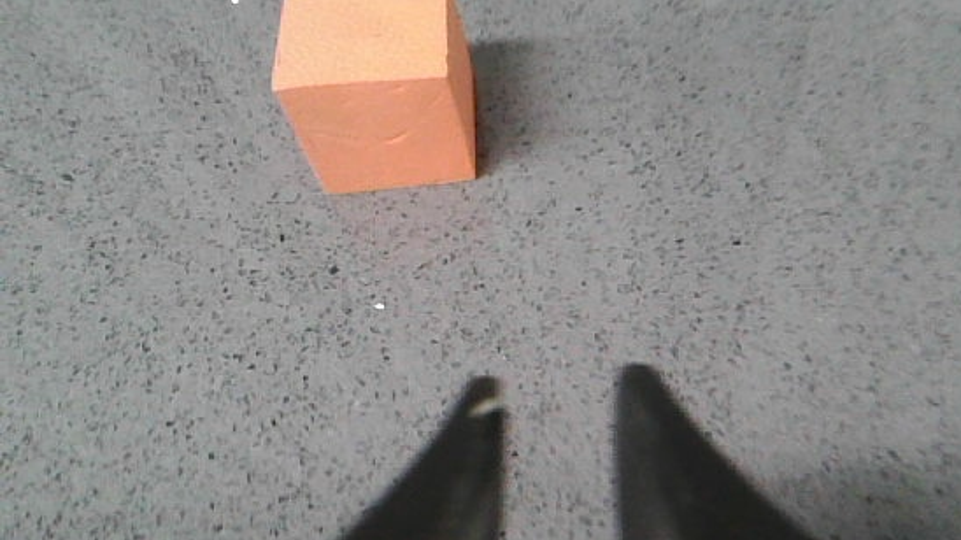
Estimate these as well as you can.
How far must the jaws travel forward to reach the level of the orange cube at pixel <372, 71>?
Along the tool axis, the orange cube at pixel <372, 71> sits beyond the tool tip by 192 millimetres.
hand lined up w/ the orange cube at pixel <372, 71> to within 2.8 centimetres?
no
